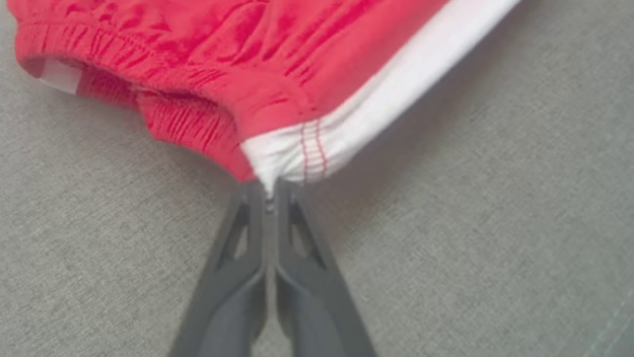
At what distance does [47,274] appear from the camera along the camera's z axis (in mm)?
184

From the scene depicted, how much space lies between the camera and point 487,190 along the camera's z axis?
0.740 ft

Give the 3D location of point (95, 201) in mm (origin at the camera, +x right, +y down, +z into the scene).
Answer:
(-95, 10, 202)

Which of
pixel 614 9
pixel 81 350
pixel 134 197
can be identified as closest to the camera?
pixel 81 350

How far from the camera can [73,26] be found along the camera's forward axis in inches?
7.47

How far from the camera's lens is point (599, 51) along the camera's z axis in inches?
10.96

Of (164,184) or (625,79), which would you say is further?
(625,79)

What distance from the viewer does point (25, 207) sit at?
0.199 metres

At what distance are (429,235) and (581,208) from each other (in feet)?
0.236

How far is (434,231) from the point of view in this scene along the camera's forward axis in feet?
0.698

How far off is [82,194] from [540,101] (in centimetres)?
22.7

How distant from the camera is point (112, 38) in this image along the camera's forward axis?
187 mm

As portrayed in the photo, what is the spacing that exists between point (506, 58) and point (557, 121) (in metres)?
0.044

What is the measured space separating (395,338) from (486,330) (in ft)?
0.117

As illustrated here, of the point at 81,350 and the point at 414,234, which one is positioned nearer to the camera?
the point at 81,350

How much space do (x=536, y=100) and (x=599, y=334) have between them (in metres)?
0.118

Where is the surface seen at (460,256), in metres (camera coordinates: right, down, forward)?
(0.060, 0.033, 0.209)

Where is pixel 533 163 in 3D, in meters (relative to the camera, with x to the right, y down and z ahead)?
(0.102, -0.007, 0.236)

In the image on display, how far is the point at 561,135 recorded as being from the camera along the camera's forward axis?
0.806ft

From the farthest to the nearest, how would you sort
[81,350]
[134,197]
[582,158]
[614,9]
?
[614,9]
[582,158]
[134,197]
[81,350]

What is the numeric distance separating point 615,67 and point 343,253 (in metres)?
0.194

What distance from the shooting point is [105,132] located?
0.731 feet

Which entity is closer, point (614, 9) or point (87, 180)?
point (87, 180)
